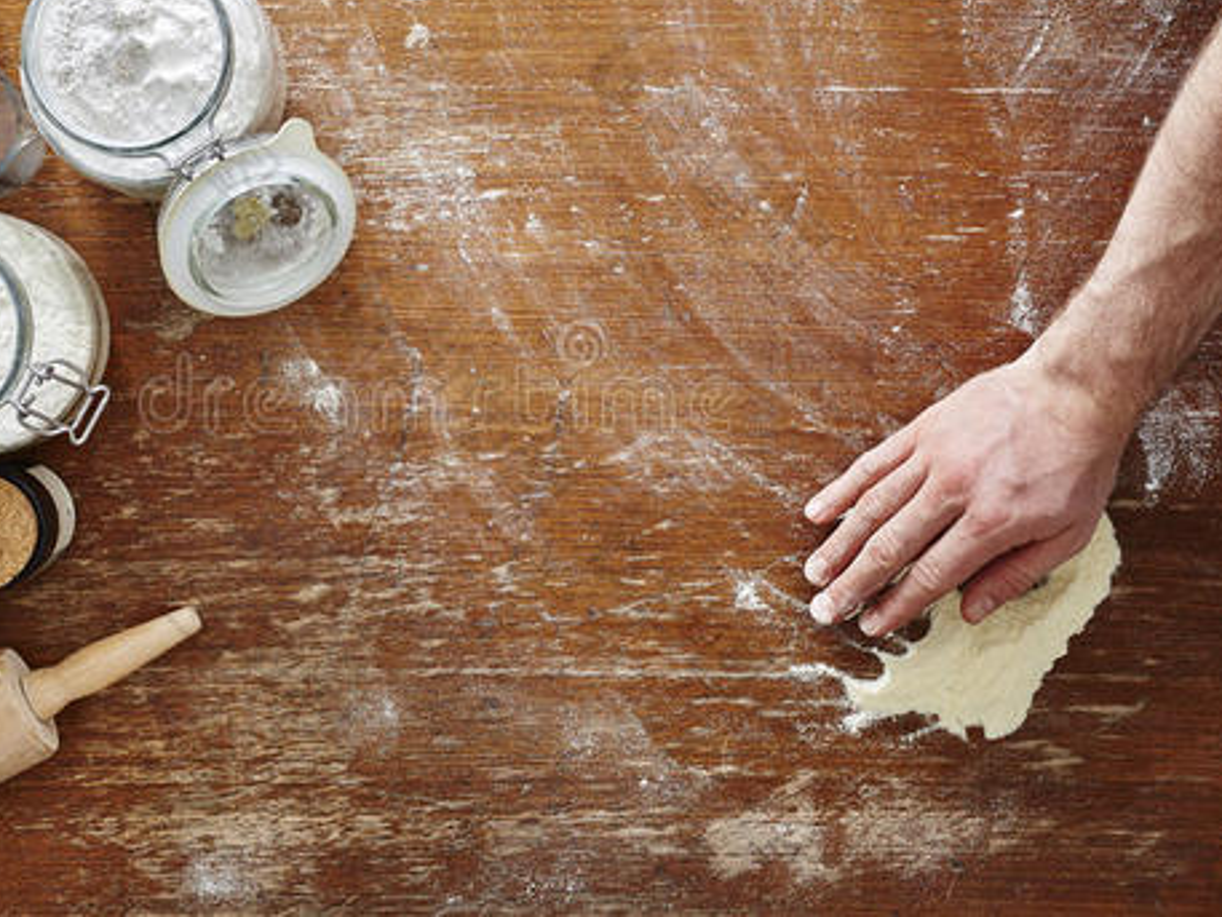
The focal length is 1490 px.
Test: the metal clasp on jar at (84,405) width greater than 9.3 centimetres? no
